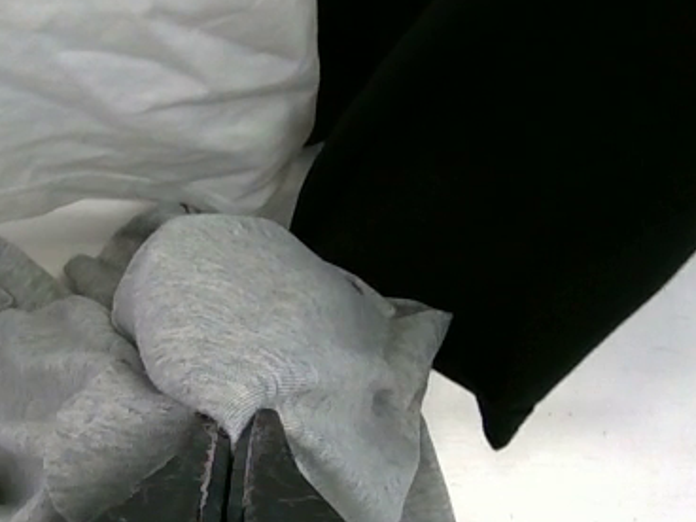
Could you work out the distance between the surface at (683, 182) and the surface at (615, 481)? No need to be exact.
273 millimetres.
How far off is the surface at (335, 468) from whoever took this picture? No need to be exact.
149 millimetres.
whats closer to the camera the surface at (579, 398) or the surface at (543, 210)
The surface at (543, 210).
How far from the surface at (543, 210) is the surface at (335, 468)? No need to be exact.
107 millimetres.
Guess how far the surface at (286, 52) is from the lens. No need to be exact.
257 millimetres.
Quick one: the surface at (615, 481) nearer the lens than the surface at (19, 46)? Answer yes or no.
No.
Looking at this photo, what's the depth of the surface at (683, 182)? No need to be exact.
196 millimetres.
